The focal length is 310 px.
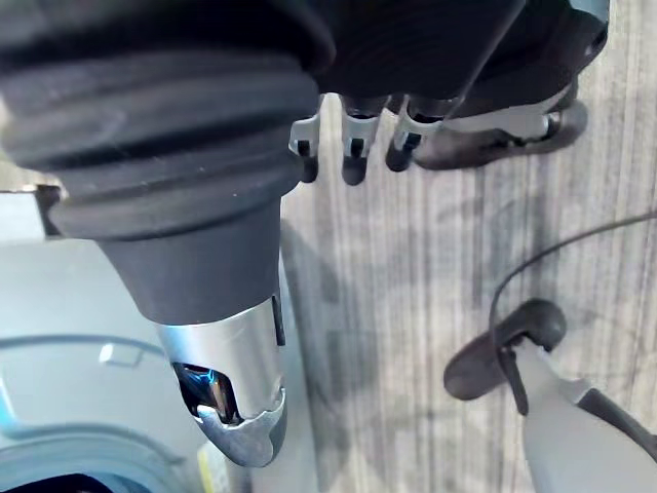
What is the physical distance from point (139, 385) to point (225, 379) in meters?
0.23

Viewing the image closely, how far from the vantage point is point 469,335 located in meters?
0.45

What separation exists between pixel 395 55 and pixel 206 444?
1.195 feet

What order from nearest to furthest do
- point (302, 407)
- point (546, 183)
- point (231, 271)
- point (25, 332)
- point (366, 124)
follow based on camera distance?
point (231, 271)
point (366, 124)
point (25, 332)
point (546, 183)
point (302, 407)

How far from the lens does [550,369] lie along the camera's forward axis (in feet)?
1.06

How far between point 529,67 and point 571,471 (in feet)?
0.70

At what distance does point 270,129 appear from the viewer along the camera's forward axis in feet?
0.20

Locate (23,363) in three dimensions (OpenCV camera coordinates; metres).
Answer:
(-0.186, 0.067, 0.194)

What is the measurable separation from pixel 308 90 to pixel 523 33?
116 millimetres

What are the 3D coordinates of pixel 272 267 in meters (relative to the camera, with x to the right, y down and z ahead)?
(-0.012, 0.003, 0.079)

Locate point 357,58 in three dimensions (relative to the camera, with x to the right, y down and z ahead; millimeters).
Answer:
(10, -51, 80)

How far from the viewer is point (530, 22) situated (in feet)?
0.39

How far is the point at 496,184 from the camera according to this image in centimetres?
40.2

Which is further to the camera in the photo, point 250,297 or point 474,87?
point 474,87

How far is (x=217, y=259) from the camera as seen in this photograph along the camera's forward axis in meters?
0.06

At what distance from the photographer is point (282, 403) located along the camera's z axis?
0.10 m

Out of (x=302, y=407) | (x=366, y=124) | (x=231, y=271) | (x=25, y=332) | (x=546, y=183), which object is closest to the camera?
(x=231, y=271)

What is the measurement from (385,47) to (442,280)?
1.332 ft

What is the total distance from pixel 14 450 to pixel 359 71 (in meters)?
0.28

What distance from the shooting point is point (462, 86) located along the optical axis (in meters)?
0.09

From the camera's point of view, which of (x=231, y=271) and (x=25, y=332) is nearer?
(x=231, y=271)

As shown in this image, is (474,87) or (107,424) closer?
(474,87)

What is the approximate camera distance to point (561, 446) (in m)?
0.19
